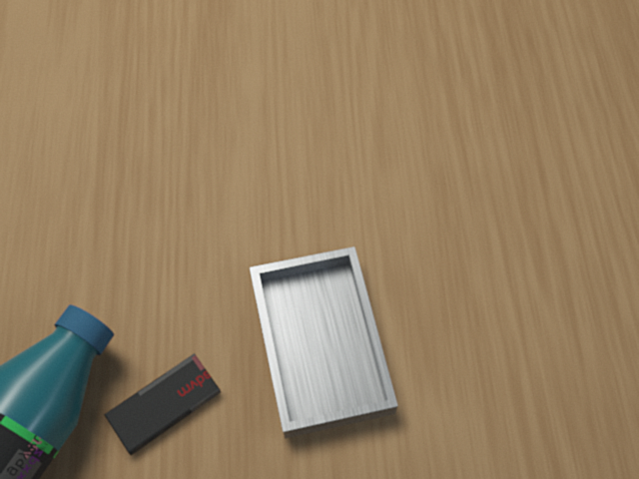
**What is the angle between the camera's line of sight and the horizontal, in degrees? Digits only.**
63

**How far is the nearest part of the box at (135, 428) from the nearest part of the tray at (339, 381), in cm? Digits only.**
3.0

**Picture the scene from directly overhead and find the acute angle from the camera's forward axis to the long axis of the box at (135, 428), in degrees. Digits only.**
54

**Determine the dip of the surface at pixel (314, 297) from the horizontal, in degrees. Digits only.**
0

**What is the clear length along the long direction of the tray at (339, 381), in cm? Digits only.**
9.0

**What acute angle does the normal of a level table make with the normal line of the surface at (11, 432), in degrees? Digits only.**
26

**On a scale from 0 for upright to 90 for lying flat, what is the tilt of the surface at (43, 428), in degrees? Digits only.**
37

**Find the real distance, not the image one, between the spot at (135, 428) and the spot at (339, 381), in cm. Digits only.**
11.5

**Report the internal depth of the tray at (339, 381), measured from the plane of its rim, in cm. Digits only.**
1.2

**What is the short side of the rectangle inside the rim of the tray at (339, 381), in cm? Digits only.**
5.5

